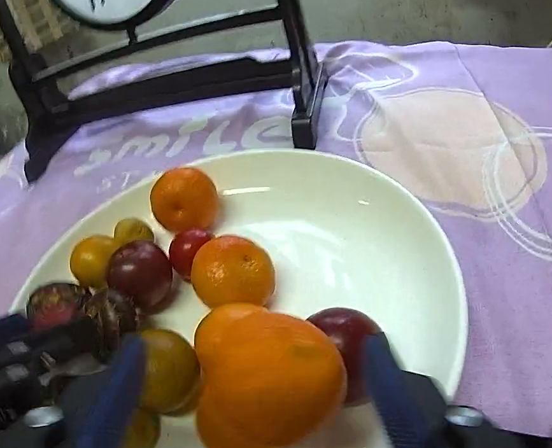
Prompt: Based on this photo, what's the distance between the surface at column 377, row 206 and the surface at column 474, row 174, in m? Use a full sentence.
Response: The surface at column 377, row 206 and the surface at column 474, row 174 sit about 0.091 m from each other.

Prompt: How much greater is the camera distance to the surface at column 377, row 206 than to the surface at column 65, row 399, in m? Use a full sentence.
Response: The camera's distance to the surface at column 377, row 206 is greater than its distance to the surface at column 65, row 399 by 0.141 m.

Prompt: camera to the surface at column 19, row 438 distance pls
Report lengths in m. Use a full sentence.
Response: The distance between the lens and the surface at column 19, row 438 is 0.060 m.

